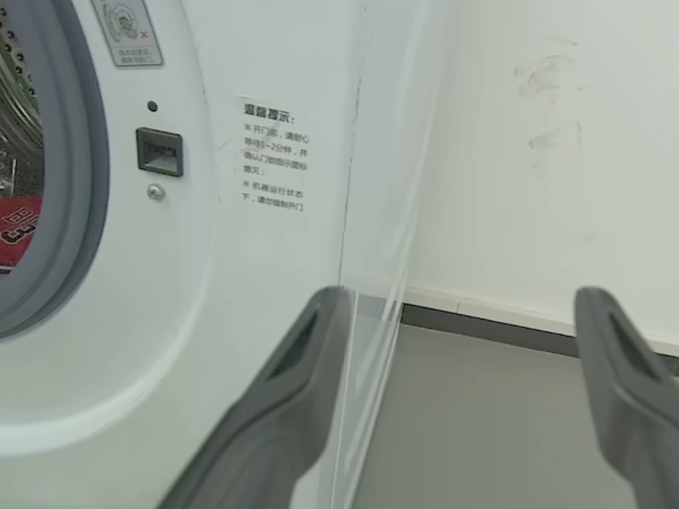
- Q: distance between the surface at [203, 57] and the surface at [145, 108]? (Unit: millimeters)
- 56 mm
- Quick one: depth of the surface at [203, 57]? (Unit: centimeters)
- 25.9 cm
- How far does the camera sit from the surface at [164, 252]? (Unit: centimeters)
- 33.5 cm
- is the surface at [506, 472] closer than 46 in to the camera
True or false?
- True
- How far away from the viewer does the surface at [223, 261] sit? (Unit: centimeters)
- 30.4 cm
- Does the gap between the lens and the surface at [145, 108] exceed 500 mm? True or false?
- False
